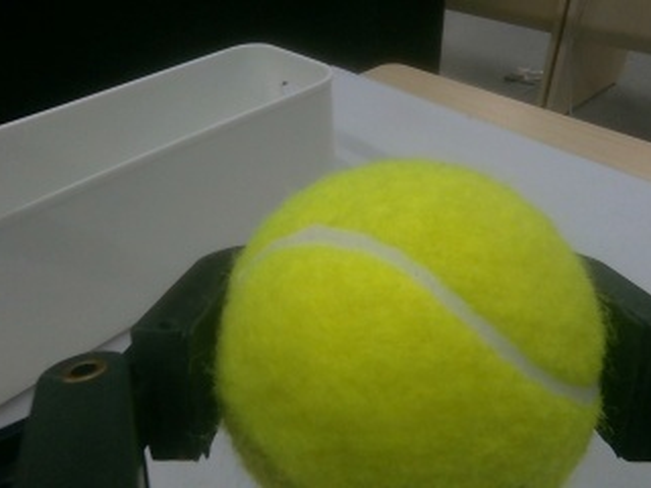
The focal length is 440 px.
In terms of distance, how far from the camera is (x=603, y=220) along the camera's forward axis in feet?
0.938

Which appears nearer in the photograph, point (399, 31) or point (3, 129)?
point (3, 129)

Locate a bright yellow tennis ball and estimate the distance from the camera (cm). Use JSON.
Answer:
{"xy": [411, 336], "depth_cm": 4.8}

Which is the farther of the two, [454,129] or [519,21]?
[519,21]

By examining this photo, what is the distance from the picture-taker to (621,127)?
1614 millimetres

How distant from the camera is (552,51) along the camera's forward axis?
4.890 ft

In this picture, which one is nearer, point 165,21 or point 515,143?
point 515,143

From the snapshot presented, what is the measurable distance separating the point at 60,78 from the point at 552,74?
1.501 metres

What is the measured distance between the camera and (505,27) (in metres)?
2.472

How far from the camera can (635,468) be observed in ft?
0.572

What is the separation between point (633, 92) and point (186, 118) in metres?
2.138

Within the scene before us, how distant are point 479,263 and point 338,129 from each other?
37.7cm

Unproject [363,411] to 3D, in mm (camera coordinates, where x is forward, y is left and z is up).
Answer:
(49, -4, -19)

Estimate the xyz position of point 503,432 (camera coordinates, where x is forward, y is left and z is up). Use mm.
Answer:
(49, -20, -21)

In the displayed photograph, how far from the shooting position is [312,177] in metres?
0.287

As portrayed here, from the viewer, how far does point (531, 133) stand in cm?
42.4

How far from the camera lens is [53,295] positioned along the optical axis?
21.3 centimetres

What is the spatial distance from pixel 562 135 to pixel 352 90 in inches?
8.64
